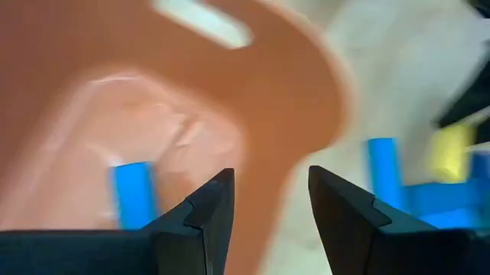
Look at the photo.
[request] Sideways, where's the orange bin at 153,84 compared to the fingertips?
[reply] Around 89 millimeters left.
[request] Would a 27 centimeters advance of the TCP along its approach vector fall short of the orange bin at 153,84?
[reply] No
